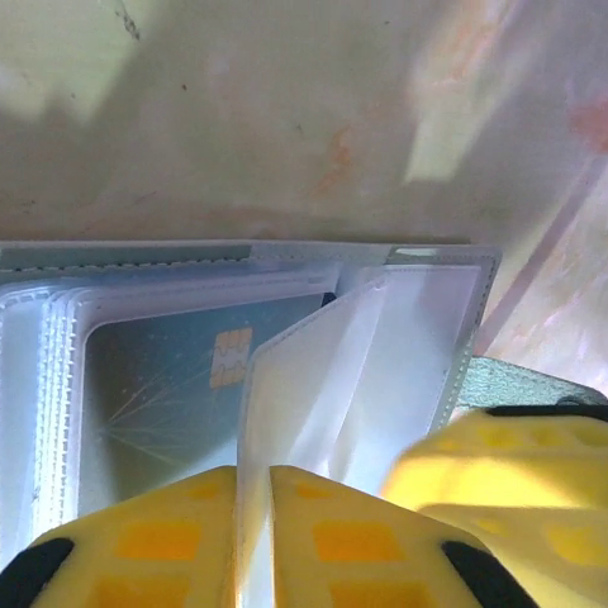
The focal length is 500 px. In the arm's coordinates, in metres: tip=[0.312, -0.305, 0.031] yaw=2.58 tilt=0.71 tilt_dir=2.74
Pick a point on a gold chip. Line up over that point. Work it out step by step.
Gold chip: pixel (231, 357)
Going straight down, the gripper lands at: (246, 451)
Error right in the image ≈ -0.001 m
Error up in the image ≈ 0.020 m
Image right, in the arm's axes = (cos(yaw), sin(yaw)) = (cos(2.58), sin(2.58)) = (-0.846, 0.533)
Image up, in the arm's axes = (-sin(yaw), cos(yaw)) = (-0.533, -0.846)
Move = error right · image right + error up · image up = -0.001 · (-0.846, 0.533) + 0.020 · (-0.533, -0.846) = (-0.010, -0.017) m
Target = tip + move = (0.312, -0.305) + (-0.010, -0.017) = (0.302, -0.322) m
Distance to move = √((-0.010)² + (-0.017)²) = 0.01972 m
Lined up before the move (within 0.02 m)? 0.01972 < 0.02, so yes
